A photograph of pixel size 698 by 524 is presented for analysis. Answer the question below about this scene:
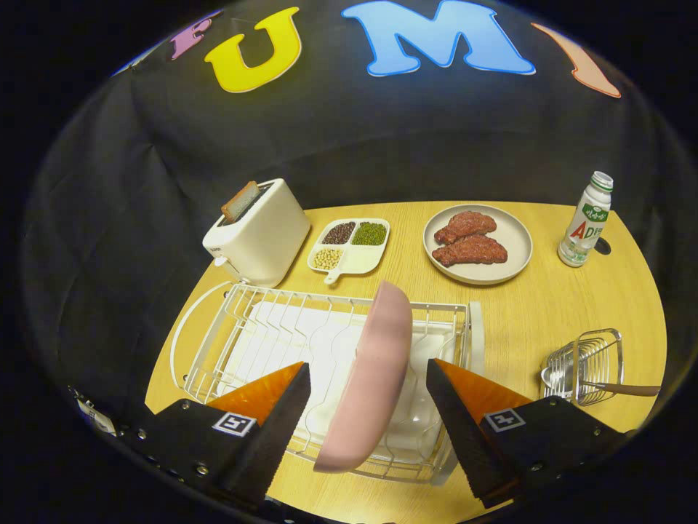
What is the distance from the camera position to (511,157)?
0.394 meters

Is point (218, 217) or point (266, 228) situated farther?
point (218, 217)

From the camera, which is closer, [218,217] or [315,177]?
[315,177]

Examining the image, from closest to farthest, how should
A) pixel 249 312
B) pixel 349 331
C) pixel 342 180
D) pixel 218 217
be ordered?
pixel 349 331 < pixel 249 312 < pixel 342 180 < pixel 218 217

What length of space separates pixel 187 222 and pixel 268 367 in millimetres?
817

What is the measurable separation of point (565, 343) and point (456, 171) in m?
0.464

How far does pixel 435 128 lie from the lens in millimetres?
412

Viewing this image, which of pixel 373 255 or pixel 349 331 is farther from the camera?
pixel 373 255

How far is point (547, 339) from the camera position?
0.230m

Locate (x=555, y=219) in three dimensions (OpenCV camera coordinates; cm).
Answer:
(46.1, -11.9, 38.2)

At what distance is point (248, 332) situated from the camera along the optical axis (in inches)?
15.99

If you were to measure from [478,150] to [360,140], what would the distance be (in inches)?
10.50

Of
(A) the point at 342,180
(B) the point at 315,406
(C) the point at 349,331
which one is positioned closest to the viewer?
(B) the point at 315,406

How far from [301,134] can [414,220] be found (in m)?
0.369

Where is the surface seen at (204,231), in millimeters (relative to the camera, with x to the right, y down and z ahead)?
(-640, -161, 910)

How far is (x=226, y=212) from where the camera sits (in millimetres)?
421

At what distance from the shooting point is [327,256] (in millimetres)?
492

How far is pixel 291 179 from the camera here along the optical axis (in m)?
0.622

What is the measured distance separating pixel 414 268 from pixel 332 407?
0.291 m

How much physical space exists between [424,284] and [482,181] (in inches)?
13.19

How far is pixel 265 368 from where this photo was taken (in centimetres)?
34.3

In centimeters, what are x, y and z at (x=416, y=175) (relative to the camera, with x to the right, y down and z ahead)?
(15.8, -23.9, 52.0)

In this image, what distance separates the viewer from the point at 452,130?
0.402 m
